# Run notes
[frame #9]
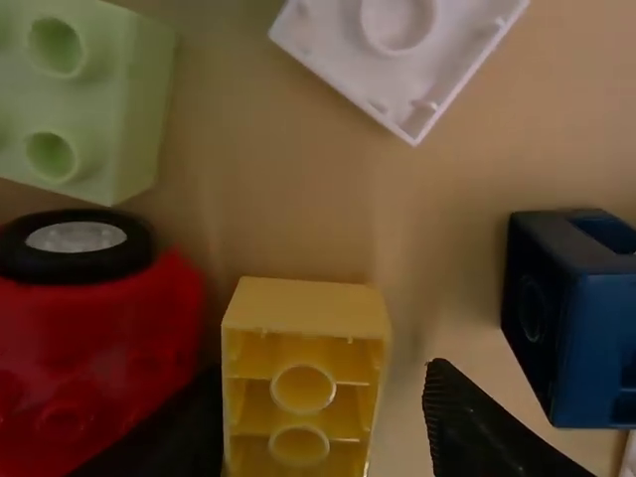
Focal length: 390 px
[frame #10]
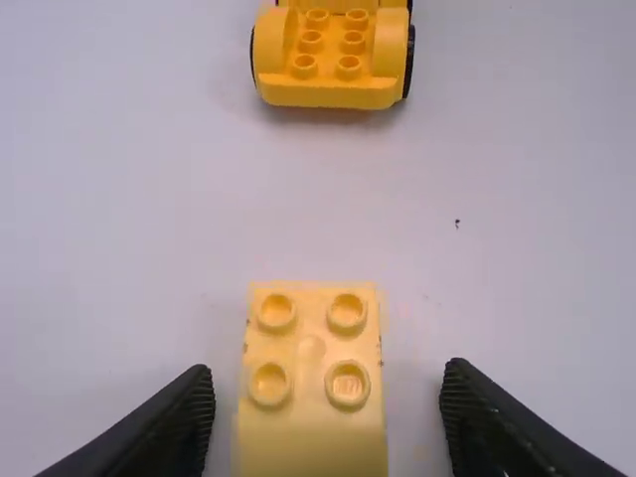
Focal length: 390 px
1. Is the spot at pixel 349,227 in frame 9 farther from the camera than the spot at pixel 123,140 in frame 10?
No.
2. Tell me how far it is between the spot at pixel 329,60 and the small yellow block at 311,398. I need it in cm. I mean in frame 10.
11.6
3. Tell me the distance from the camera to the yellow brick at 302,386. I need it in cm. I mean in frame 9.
8.0
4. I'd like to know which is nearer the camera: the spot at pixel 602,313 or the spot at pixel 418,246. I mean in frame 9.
spot at pixel 602,313
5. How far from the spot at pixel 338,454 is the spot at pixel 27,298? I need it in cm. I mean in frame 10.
10.6
